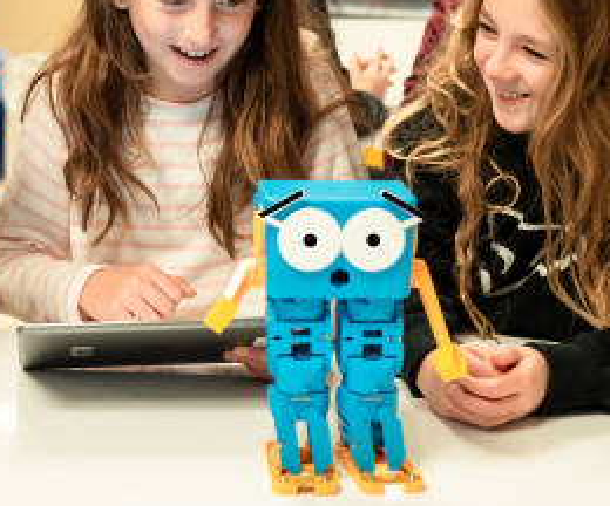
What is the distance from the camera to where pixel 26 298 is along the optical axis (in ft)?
4.46

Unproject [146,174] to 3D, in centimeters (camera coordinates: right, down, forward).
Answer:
(-17, -9, 148)

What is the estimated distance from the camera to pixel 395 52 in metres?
2.92

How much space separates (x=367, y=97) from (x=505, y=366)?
3.62 feet

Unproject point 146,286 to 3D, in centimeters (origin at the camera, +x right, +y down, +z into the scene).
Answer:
(-14, 3, 123)

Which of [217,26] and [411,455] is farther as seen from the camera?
[217,26]

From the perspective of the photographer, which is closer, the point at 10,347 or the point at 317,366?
the point at 317,366

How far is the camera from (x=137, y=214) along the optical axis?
1.48m

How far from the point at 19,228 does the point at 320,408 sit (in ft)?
1.79

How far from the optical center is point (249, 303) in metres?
1.50

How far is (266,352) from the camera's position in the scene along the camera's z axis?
44.5 inches

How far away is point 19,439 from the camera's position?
1101 mm

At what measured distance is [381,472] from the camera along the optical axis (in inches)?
42.0

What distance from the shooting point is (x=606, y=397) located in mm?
1227

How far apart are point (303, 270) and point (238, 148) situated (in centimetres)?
48

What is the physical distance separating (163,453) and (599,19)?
64cm

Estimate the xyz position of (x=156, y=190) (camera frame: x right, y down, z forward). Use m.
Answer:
(-0.16, -0.07, 1.48)

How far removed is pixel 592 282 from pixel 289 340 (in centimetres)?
43

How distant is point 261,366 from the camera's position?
1.24m

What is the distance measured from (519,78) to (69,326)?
545mm
